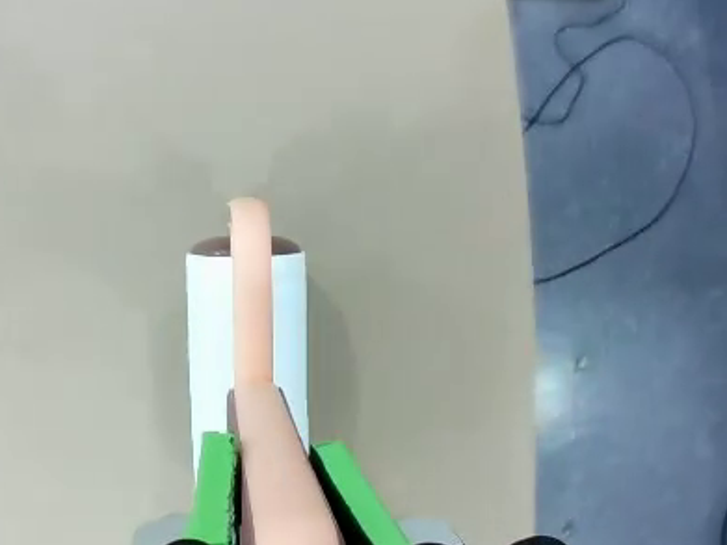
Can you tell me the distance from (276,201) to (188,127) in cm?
5.1

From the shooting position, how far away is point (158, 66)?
28.1cm

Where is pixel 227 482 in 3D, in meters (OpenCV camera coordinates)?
(-0.026, 0.040, 0.124)

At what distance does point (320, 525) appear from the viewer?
0.377 ft

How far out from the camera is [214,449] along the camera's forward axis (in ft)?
0.442

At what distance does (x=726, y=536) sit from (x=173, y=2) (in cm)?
140.7

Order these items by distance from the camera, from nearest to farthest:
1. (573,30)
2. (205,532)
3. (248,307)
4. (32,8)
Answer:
(205,532) < (248,307) < (32,8) < (573,30)

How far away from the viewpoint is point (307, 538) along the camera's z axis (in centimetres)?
11.2

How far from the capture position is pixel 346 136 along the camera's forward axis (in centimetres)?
28.7

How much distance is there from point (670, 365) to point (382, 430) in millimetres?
1030

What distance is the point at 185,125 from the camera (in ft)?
0.930

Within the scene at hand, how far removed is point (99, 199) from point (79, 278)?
37mm

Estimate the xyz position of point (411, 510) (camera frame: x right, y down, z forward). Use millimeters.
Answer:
(24, 111, 302)

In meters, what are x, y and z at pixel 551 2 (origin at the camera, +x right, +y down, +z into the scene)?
(0.337, -0.473, 1.097)

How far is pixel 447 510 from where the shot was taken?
0.995ft

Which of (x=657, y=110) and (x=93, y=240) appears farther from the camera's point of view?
(x=657, y=110)

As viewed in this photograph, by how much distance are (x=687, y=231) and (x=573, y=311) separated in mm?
268

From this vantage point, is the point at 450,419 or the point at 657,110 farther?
the point at 657,110

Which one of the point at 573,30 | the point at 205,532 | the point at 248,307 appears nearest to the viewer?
the point at 205,532

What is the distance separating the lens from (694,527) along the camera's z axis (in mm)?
1183

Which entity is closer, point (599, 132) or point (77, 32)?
point (77, 32)

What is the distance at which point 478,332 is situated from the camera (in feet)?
0.973

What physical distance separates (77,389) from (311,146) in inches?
6.10
